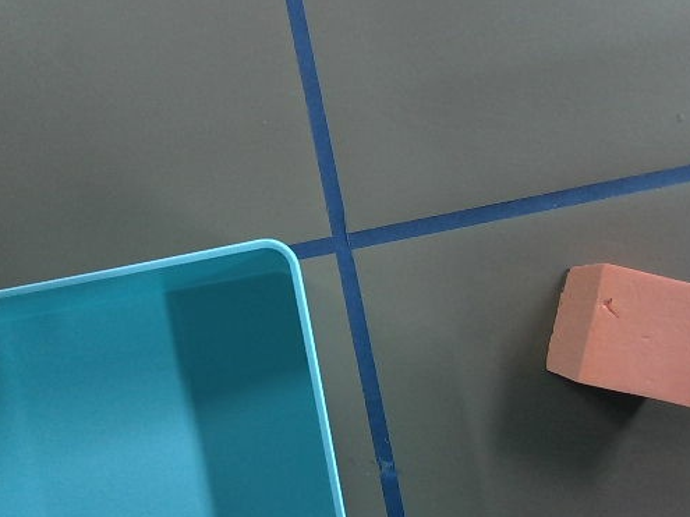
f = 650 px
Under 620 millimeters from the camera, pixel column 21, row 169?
Yep
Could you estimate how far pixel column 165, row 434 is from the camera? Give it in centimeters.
37.8 centimeters
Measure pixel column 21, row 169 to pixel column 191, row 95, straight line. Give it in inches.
4.4 inches
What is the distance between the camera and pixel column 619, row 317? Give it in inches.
12.8 inches
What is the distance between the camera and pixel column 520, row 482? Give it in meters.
0.378 meters
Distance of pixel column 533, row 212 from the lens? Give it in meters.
0.385 meters
